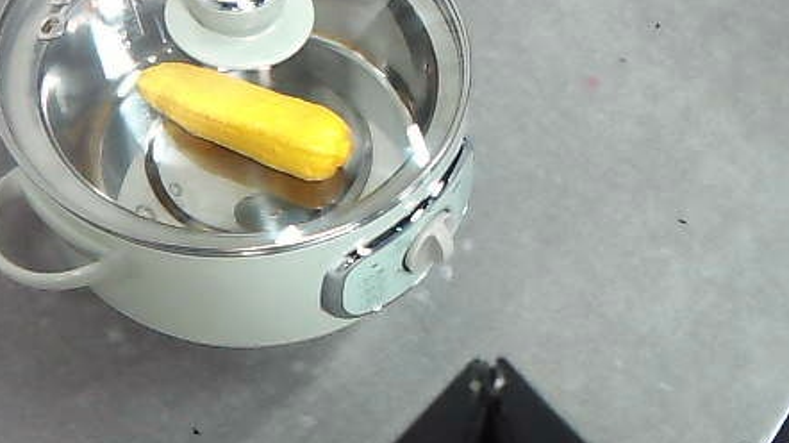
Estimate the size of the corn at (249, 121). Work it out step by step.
Real size ~ 12.8 cm
Opposite edges: (137, 84), (349, 155)
Size in pixels = sqrt((349 - 137)**2 + (155 - 84)**2) = 224 px
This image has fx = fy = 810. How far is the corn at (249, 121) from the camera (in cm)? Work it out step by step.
Distance = focal length * real size / size in pixels = 810 * 12.8 / 224 = 46.3 cm
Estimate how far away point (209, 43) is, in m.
0.387
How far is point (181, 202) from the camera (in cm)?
45.6
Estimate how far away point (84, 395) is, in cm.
46.5
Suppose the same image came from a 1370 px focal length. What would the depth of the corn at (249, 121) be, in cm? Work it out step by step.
Distance = focal length * real size / size in pixels = 1370 * 12.8 / 224 = 78.3 cm
